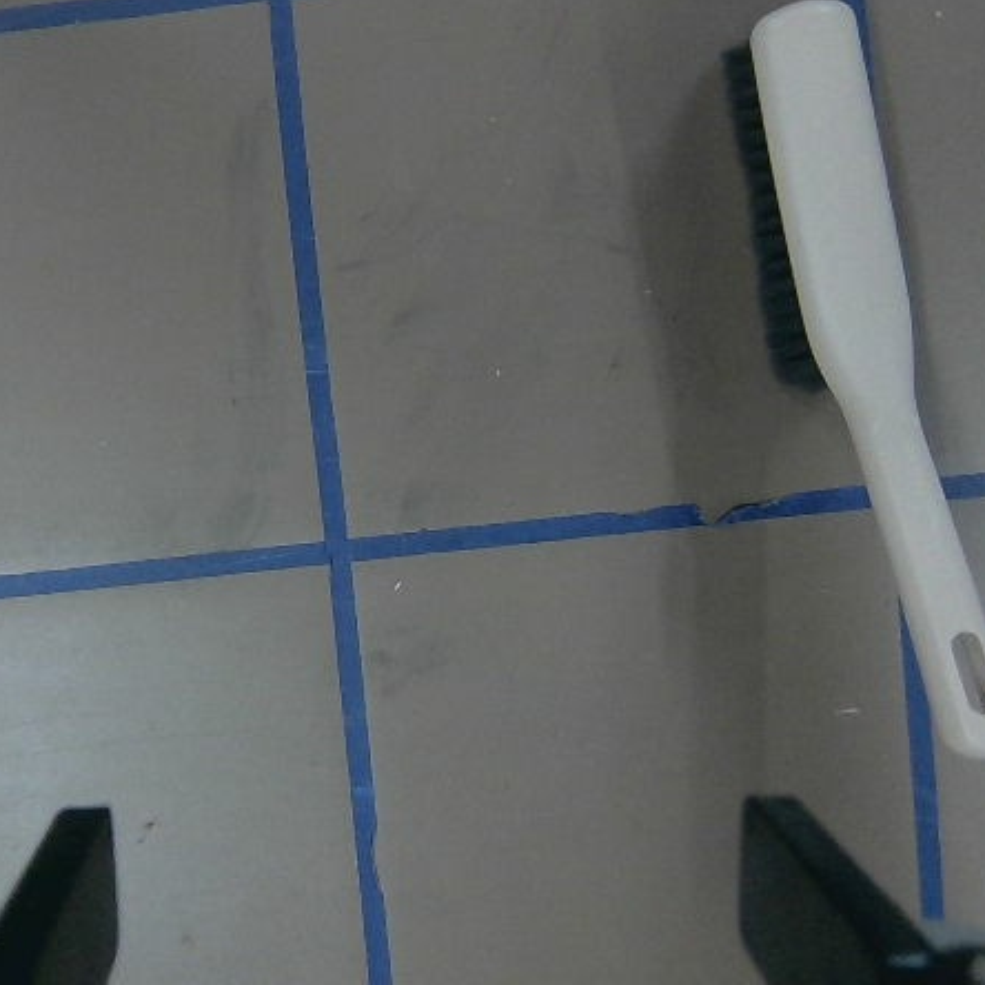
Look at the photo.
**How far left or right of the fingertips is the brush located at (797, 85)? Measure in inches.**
6.0 to the right

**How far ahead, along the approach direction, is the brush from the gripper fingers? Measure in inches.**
9.2

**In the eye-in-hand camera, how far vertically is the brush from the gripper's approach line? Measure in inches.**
6.8 up

